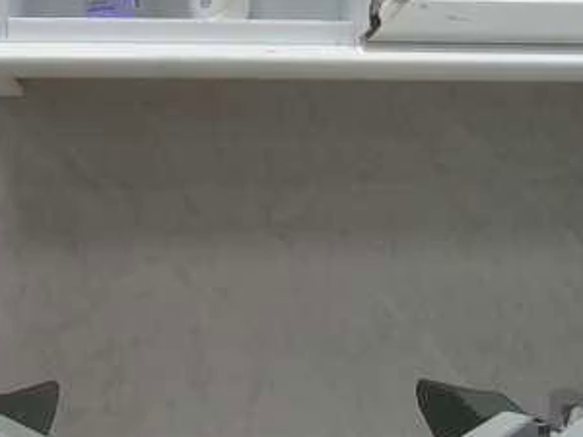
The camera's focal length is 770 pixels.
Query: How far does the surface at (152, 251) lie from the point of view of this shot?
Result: 25.3 inches
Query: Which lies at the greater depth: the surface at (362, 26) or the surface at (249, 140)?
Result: the surface at (249, 140)
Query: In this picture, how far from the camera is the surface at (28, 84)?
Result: 24.6 inches
